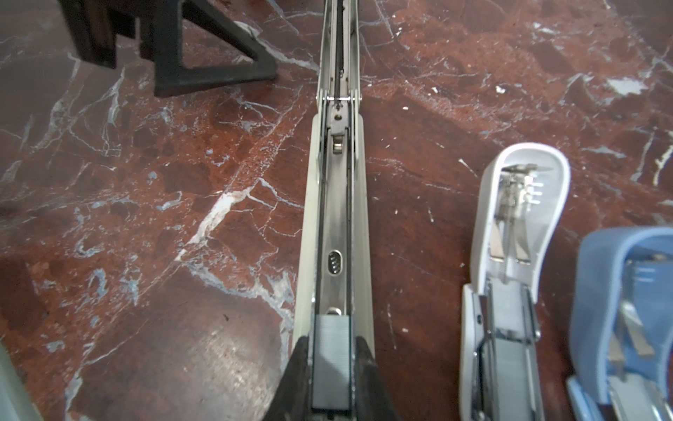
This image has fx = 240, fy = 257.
From the viewpoint of this photo, the surface at <134, 292> is 125 mm away.
Between the grey staple strip near <332, 350> and the white small stapler near <517, 225>, the lens is nearest to the grey staple strip.
The distance separating the blue small stapler near <597, 291> and the grey staple strip near <332, 350> is roughly 92 mm.
The blue small stapler near <597, 291> has a depth from the camera of 81 mm.
Straight-line distance, the white small stapler near <517, 225> to the surface at <212, 139>: 175 mm.
Measured from the camera, the farther of the surface at <212, 139> and the surface at <377, 331> is the surface at <212, 139>.
Measured from the camera, the farther of the surface at <106, 320> and the surface at <150, 168> is the surface at <150, 168>.
